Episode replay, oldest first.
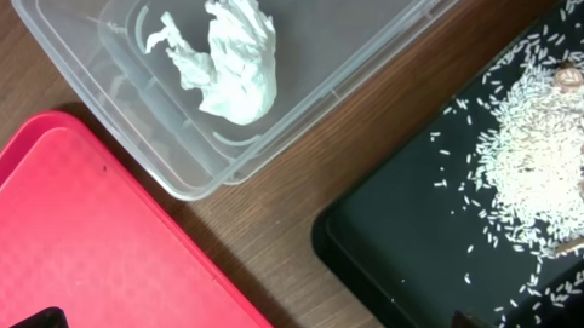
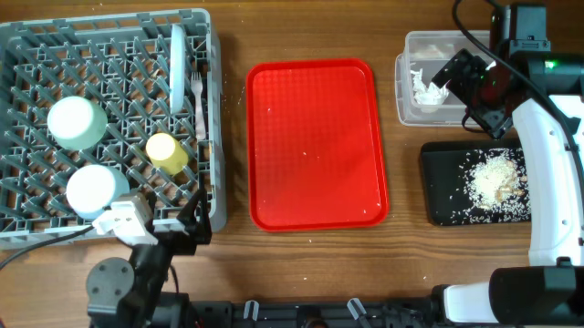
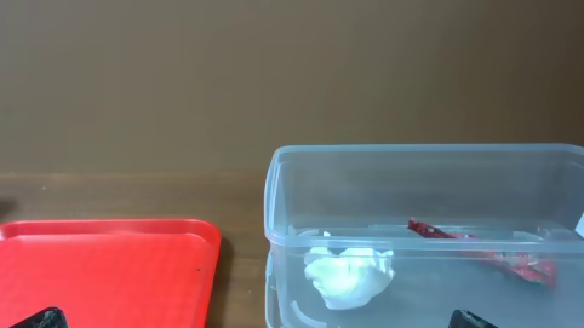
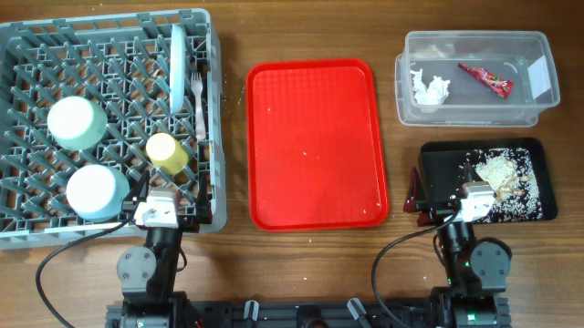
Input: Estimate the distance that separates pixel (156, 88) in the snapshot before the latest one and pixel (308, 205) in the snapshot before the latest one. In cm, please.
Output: The Euclidean distance from pixel (156, 88) in the snapshot before the latest one to pixel (308, 205) in the snapshot before the latest one measures 29.7 centimeters.
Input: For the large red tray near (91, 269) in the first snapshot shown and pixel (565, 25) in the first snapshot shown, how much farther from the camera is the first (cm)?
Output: The depth of the large red tray near (91, 269) in the first snapshot shown exceeds that of pixel (565, 25) in the first snapshot shown by 6.1 centimeters.
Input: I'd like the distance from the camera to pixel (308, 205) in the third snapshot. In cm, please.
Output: The distance between the lens and pixel (308, 205) in the third snapshot is 46.8 centimeters.
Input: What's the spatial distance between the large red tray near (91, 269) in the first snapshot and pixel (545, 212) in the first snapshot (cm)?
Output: The Euclidean distance from the large red tray near (91, 269) in the first snapshot to pixel (545, 212) in the first snapshot measures 38.2 centimeters.
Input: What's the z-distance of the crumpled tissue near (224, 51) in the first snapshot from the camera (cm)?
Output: The crumpled tissue near (224, 51) in the first snapshot lies at roughly 28.7 centimeters from the camera.
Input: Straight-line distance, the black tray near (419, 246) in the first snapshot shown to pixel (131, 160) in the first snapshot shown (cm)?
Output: Straight-line distance, the black tray near (419, 246) in the first snapshot shown to pixel (131, 160) in the first snapshot shown: 25.1 centimeters.
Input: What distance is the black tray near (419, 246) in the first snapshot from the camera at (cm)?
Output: In camera coordinates, the black tray near (419, 246) in the first snapshot has a depth of 31.4 centimeters.
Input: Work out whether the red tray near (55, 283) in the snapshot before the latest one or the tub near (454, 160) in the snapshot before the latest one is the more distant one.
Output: For the red tray near (55, 283) in the snapshot before the latest one versus the tub near (454, 160) in the snapshot before the latest one, the deeper object is the tub.
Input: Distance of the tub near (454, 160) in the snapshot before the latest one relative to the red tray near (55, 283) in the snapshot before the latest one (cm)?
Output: Measured in 3D, the distance from the red tray near (55, 283) in the snapshot before the latest one to the tub near (454, 160) in the snapshot before the latest one is 43.8 centimeters.
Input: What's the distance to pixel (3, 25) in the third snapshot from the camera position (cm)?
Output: Relative to the camera, pixel (3, 25) in the third snapshot sits at a depth of 54.7 centimeters.
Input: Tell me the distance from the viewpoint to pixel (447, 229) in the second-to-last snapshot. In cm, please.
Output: The camera's distance to pixel (447, 229) in the second-to-last snapshot comes out to 46.4 centimeters.
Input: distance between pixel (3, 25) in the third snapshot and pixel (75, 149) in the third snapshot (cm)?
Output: The distance of pixel (3, 25) in the third snapshot from pixel (75, 149) in the third snapshot is about 20.6 centimeters.
